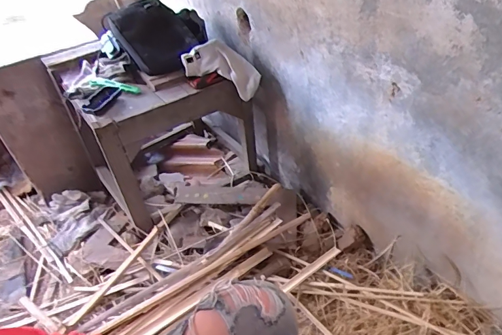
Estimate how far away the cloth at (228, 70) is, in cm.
108.6
